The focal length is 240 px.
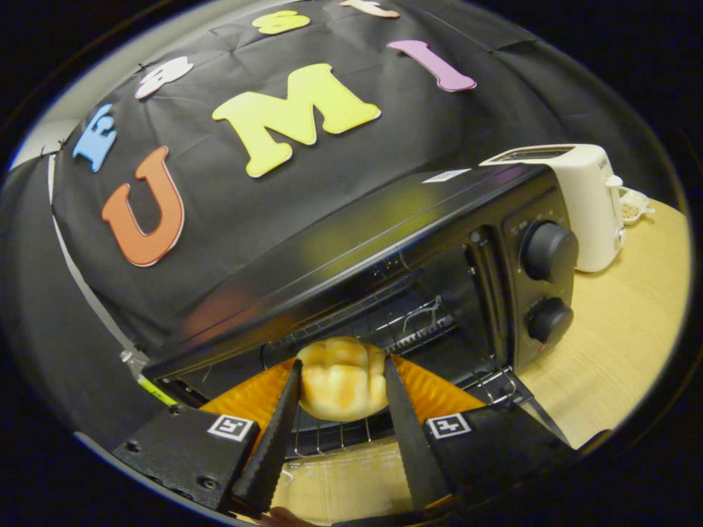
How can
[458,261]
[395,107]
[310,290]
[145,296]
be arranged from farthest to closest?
[145,296] > [395,107] > [458,261] > [310,290]

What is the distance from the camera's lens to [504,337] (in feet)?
0.413

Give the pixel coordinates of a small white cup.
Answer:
(633, 208)

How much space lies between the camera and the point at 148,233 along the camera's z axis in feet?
1.521

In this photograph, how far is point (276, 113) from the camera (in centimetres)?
45.5

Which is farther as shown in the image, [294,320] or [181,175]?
[181,175]

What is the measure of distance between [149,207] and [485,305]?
2.395ft

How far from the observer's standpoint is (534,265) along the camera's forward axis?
96 mm

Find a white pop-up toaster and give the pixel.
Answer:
[589, 201]

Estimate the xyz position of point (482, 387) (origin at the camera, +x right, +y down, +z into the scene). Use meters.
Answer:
(0.108, 0.114, 0.148)

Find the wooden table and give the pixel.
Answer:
(608, 344)

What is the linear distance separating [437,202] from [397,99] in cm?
53.6

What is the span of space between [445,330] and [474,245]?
0.504 feet

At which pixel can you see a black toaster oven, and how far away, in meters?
(381, 241), 0.105 meters

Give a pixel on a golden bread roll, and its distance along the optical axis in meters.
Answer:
(340, 380), 0.114 meters

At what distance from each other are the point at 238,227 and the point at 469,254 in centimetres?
49.6

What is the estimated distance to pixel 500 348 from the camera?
131 millimetres

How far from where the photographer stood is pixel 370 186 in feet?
1.582

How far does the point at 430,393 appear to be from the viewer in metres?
0.090

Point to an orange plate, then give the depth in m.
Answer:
(238, 399), 0.083 m

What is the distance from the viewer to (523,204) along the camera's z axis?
89 mm

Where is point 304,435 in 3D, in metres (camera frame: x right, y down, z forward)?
(-0.044, 0.188, 0.169)
